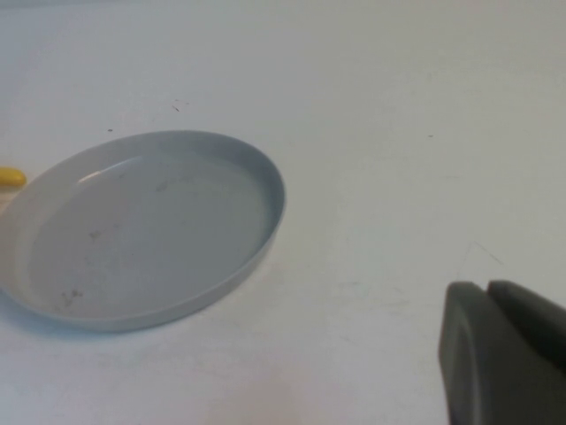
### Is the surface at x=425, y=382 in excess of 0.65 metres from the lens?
No

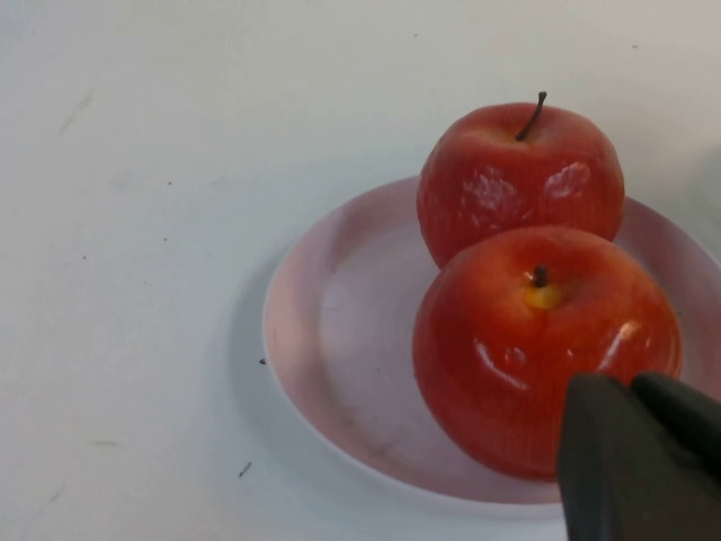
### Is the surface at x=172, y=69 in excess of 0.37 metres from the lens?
Yes

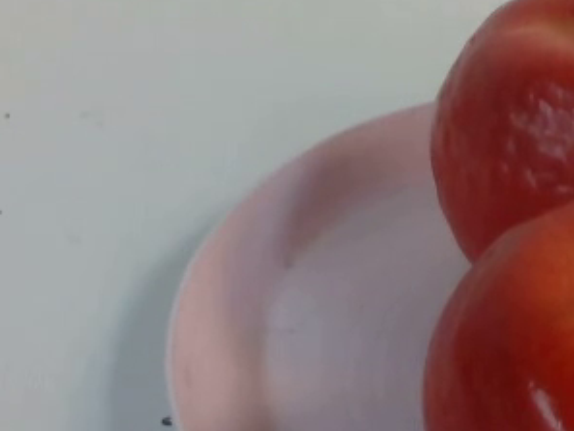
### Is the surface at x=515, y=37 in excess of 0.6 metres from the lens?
No

